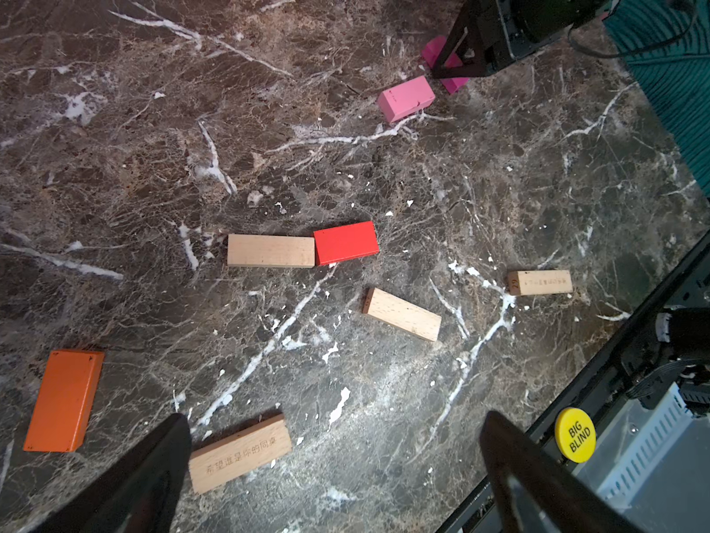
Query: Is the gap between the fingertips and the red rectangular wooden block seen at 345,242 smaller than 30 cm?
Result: Yes.
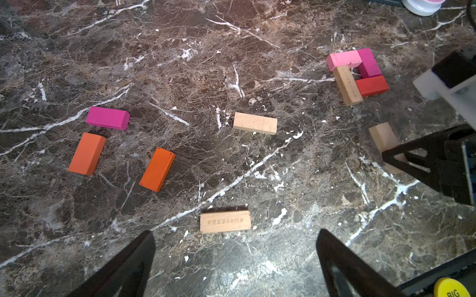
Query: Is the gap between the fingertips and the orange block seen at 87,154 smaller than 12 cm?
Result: No.
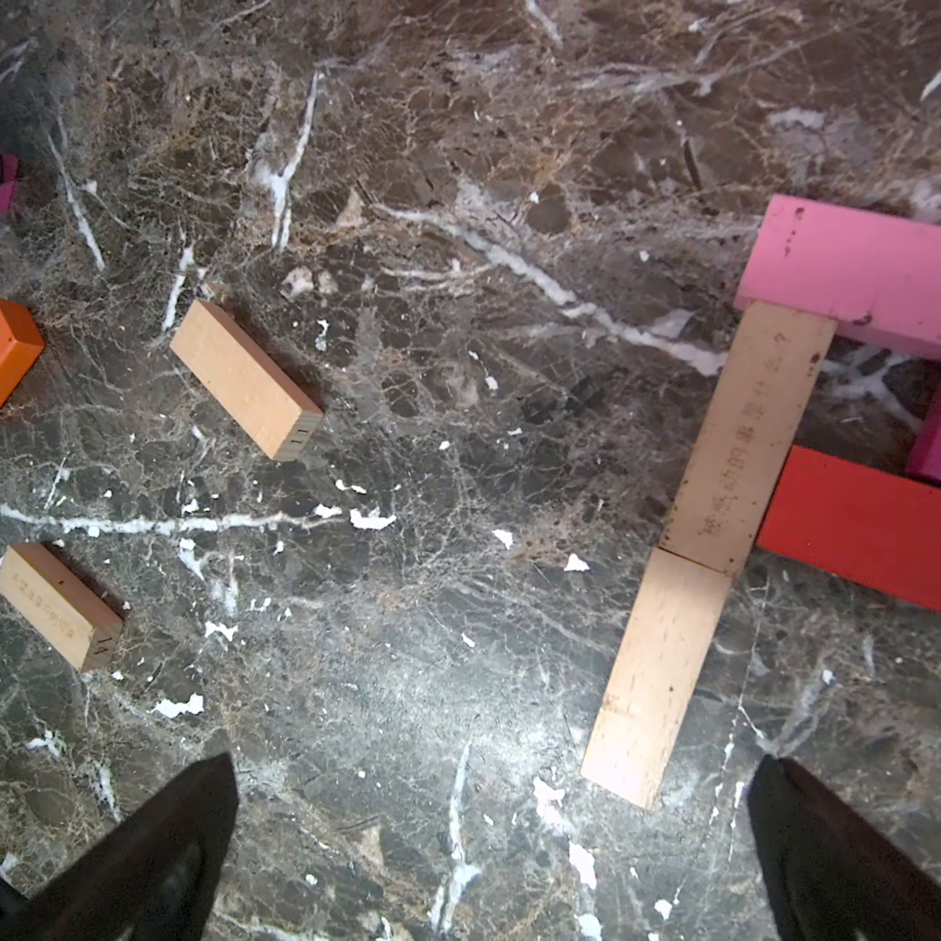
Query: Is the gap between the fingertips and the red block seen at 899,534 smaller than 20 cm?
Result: Yes.
